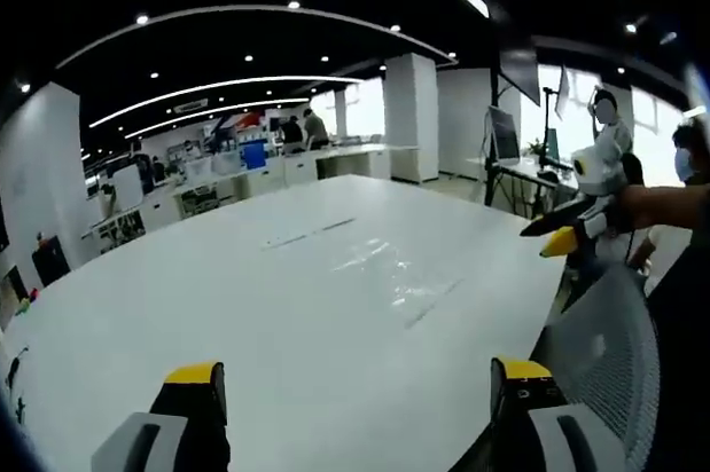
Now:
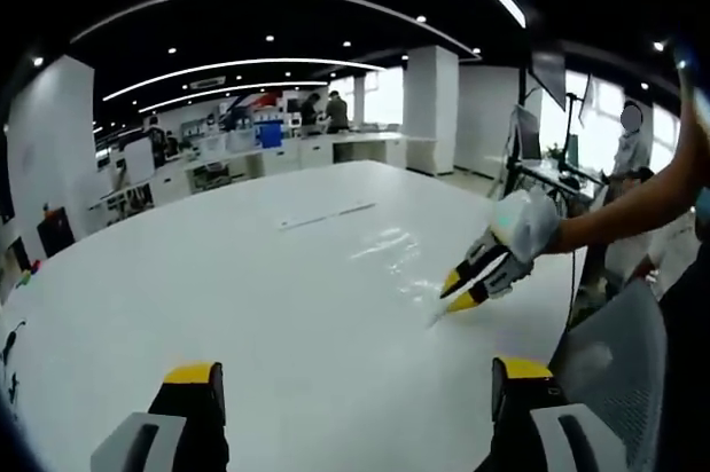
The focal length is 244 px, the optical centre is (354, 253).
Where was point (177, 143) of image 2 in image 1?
[164, 168]
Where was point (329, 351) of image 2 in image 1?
[320, 358]
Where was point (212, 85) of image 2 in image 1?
[196, 108]
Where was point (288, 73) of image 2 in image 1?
[269, 92]
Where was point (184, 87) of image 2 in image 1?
[168, 111]
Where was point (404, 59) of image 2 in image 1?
[382, 69]
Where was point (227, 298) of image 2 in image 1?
[223, 316]
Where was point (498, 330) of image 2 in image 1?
[482, 326]
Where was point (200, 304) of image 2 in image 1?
[197, 323]
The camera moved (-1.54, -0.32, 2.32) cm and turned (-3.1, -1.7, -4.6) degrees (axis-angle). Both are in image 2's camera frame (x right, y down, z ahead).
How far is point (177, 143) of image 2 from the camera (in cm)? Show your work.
In image 1: (164, 168)
Lens distortion: too large to triangulate
Depth ≈ 385.9 cm
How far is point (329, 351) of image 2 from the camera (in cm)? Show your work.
In image 1: (320, 358)
Lens distortion: too large to triangulate
Depth ≈ 28.1 cm
